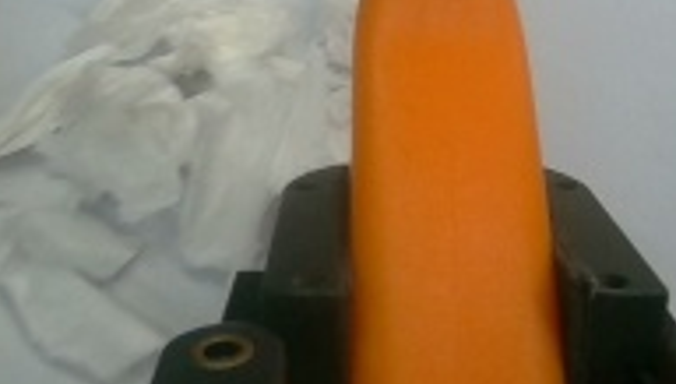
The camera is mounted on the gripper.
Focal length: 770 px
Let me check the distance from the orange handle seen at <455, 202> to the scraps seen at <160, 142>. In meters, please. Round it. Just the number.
0.14
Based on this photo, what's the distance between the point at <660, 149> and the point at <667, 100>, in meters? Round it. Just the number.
0.02
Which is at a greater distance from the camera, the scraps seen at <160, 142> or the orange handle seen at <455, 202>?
scraps
